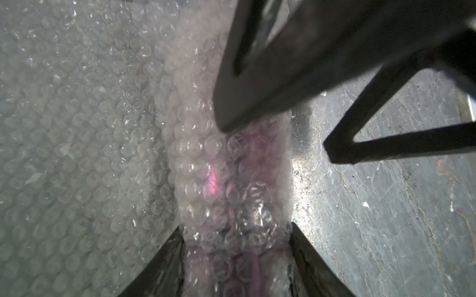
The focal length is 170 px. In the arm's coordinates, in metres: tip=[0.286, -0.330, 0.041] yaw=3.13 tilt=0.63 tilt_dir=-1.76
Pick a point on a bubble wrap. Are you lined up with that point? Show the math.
Bubble wrap: at (88, 204)
Spot straight below the gripper: (232, 221)
Offset right in the picture ≈ -0.095 m
Offset up in the picture ≈ 0.015 m
Picture right, in the arm's axes = (cos(yaw), sin(yaw)) = (cos(3.13), sin(3.13)) = (-1.000, 0.012)
Picture up, in the arm's axes = (-sin(yaw), cos(yaw)) = (-0.012, -1.000)
Move = offset right * picture right + offset up * picture up = -0.095 * (-1.000, 0.012) + 0.015 * (-0.012, -1.000) = (0.095, -0.016) m
Goal = tip + move = (0.286, -0.330) + (0.095, -0.016) = (0.381, -0.346) m
Length of the move = sqrt(0.095^2 + (-0.016)^2) = 0.096 m
Lined up (within 0.02 m)? 0.096 >= 0.02, so no
